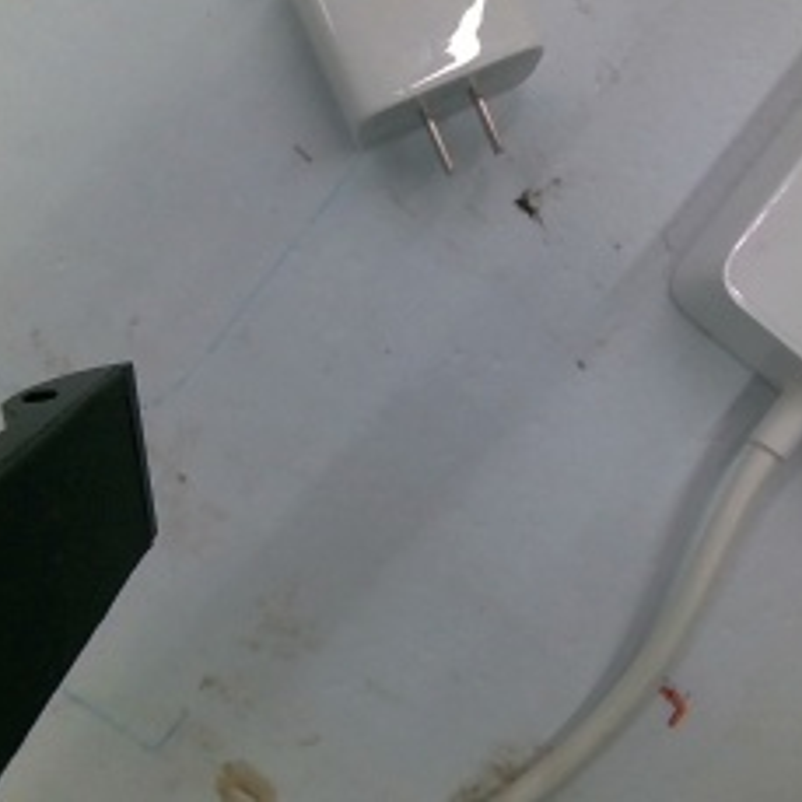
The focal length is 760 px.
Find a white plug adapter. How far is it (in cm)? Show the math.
Location: (422, 36)
Endpoints: (323, 66), (534, 66)
Apparent span = 534 - 323 = 211 px
Real span ≈ 4.8 cm
Depth = focal length · real span / apparent span = 760 · 4.8 / 211 = 17.3 cm
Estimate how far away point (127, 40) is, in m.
0.18
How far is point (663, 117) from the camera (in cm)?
19.5
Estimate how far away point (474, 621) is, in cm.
19.5
